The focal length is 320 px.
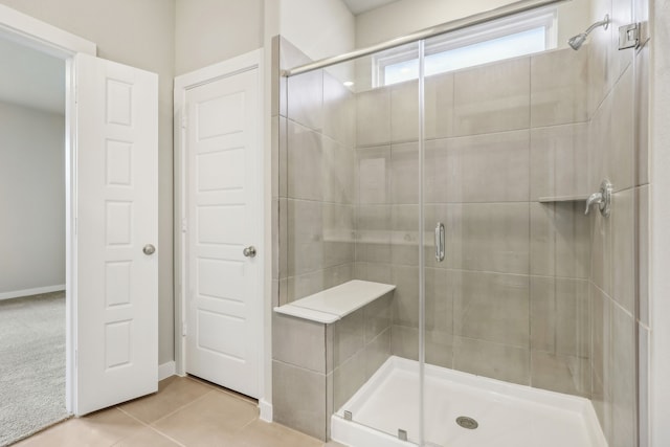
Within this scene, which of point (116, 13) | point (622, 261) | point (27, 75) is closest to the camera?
point (622, 261)

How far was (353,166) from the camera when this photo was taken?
230 cm

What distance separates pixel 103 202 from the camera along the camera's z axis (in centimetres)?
186

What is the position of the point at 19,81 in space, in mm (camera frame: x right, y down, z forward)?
(-3766, -1699, 3768)

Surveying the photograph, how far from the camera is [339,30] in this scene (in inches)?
96.3

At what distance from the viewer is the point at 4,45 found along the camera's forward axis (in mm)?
2992

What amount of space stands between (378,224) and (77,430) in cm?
211

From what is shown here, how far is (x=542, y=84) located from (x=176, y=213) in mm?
2526

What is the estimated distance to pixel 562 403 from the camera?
1.80m

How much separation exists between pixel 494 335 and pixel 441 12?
231 centimetres

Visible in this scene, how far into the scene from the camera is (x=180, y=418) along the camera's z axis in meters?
1.83

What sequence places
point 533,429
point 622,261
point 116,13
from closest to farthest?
point 622,261 → point 533,429 → point 116,13

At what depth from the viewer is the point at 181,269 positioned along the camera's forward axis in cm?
230

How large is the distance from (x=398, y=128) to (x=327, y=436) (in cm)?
191

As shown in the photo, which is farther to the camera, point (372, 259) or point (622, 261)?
point (372, 259)

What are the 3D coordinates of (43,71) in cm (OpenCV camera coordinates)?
(-329, -171, 356)

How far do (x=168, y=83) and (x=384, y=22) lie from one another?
1.75m

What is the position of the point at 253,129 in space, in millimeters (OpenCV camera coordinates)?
(-520, -604, 2023)

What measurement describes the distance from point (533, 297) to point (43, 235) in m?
6.38

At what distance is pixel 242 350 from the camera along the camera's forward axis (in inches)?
82.3

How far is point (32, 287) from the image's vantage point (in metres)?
4.71

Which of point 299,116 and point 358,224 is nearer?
point 299,116
